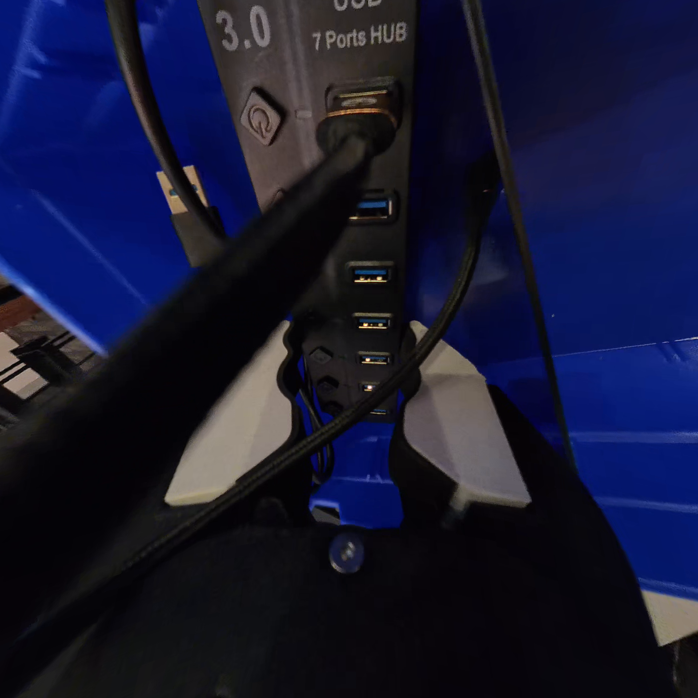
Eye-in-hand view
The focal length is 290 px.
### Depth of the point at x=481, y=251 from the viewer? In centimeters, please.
Approximately 14 centimeters.

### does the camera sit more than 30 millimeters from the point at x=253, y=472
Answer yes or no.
yes

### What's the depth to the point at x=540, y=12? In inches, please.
Looks like 3 inches.

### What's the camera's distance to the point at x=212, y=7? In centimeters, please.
I'd say 7 centimeters.

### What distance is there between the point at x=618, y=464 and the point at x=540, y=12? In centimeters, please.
roughly 16 centimeters

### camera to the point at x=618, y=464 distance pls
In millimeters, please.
About 117 millimeters.

